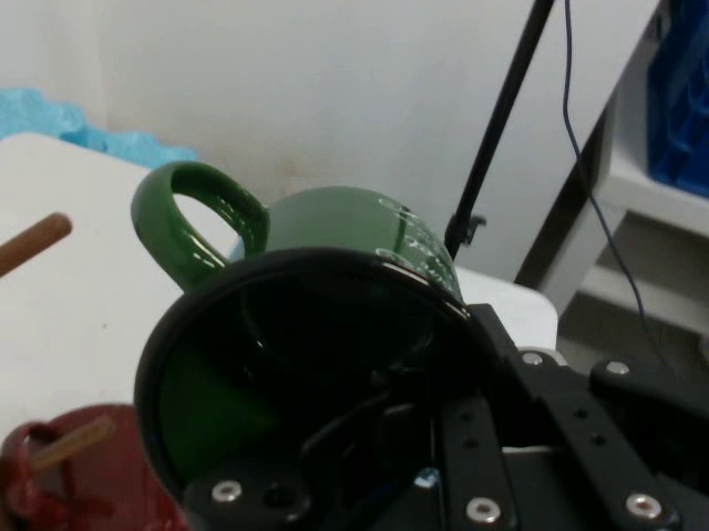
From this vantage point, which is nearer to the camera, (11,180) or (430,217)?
(11,180)

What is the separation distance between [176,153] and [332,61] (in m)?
0.307

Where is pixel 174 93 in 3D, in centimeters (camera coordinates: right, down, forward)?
(-29.7, -28.3, 110.9)

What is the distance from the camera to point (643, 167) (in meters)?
1.032

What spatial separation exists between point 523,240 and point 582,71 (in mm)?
333

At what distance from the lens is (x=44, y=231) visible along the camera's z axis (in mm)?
233

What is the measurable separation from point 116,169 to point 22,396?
0.266 meters

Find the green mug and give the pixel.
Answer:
(331, 331)

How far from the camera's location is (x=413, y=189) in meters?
1.156

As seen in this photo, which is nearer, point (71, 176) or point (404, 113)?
point (71, 176)

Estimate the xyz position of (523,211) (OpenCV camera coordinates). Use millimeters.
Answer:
(284, -89, 1132)

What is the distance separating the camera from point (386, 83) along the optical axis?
3.362ft

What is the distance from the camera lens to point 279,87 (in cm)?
106.3

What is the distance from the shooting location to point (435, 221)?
1197mm

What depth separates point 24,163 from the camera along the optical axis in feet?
2.181

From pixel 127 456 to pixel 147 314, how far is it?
0.228 metres

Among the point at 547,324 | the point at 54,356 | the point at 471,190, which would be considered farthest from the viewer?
the point at 471,190

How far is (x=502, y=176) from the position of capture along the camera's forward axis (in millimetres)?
1089
